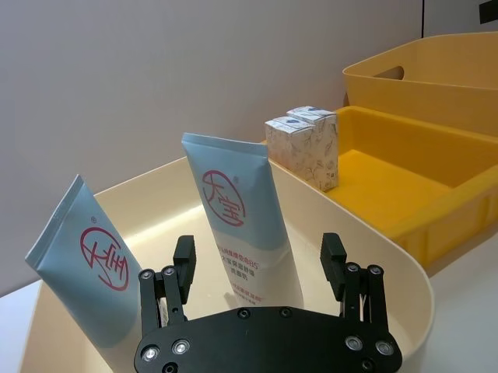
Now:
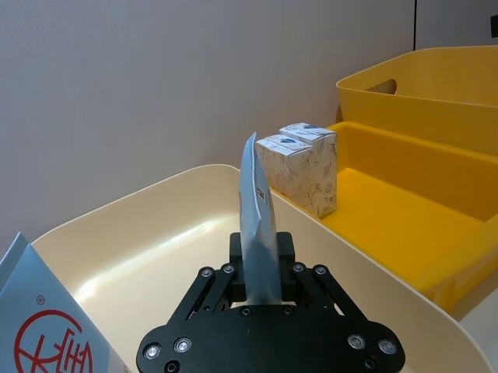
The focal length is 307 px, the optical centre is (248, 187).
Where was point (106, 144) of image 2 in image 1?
[134, 124]
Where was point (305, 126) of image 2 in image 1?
[309, 108]
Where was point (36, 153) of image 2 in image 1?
[77, 131]
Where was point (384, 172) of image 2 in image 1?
[384, 152]
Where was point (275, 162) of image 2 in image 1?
[281, 140]
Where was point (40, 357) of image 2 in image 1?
[95, 253]
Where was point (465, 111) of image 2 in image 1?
[453, 92]
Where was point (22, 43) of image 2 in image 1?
[68, 38]
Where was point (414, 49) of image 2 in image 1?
[422, 36]
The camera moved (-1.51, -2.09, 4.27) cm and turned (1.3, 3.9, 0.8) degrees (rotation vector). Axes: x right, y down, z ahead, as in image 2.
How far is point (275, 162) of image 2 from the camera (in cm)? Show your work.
In image 1: (281, 140)
Lens distortion: small
Without the rotation = (281, 140) rotated by (-1.3, -3.9, -0.8) degrees = (259, 147)
Shift in x = 259 - 275 = -16 px
Pixels from centre = 259 - 248 = 11 px
Depth = (focal length · move right - pixels from centre · move ahead) / shift = (307 · (-1.51) - 11 · 4.27) / (-16) = (-463.57 - 46.97) / (-16) = -510.54 / (-16) = 31.9 cm
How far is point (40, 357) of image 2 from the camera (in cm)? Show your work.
In image 1: (95, 253)
Lens distortion: small
Without the rotation = (95, 253) rotated by (-1.3, -3.9, -0.8) degrees = (68, 265)
Shift in y = 265 - 357 = -92 px
Pixels from centre = 265 - 187 = 78 px
Depth = (focal length · move down - pixels from centre · move ahead) / shift = (307 · (-2.09) - 78 · 4.27) / (-92) = (-641.63 - 333.06) / (-92) = -974.69 / (-92) = 10.6 cm
